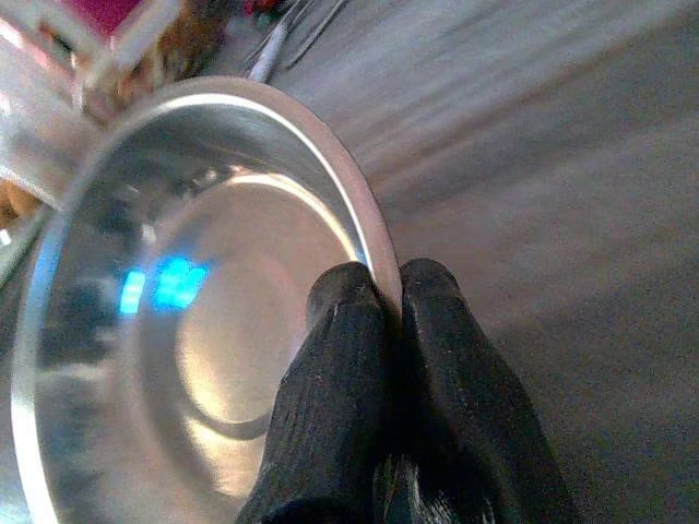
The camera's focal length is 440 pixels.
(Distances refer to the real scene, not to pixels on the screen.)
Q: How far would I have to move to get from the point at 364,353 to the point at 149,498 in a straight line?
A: 4.5 in
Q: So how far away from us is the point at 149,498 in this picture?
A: 5.4 in
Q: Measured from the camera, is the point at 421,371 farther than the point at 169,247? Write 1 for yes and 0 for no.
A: 0
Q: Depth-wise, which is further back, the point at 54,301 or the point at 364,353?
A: the point at 54,301
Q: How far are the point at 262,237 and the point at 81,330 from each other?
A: 2.9 in
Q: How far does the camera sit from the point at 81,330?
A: 6.2 in
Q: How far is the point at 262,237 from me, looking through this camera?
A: 5.7 in
